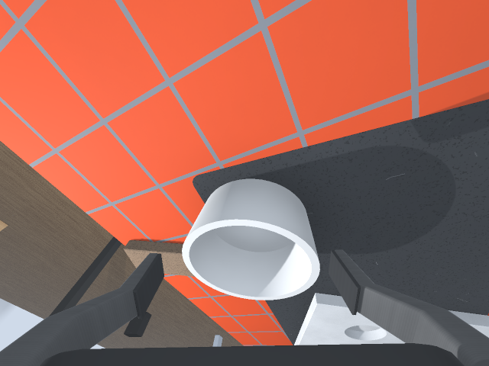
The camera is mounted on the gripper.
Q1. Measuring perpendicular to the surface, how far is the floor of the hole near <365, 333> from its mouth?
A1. About 0.01 meters.

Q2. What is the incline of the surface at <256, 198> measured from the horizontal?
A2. About 86 deg.

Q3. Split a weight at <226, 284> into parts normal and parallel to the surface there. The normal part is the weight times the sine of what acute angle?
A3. About 3 deg.

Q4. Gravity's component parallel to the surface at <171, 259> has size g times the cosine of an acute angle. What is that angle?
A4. About 90 deg.

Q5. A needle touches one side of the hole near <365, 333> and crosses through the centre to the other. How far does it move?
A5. About 0.05 meters.

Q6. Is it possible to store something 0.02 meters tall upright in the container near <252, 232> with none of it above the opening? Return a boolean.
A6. True

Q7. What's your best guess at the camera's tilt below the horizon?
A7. About 53 deg.

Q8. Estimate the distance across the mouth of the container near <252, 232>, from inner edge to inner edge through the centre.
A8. About 0.08 meters.

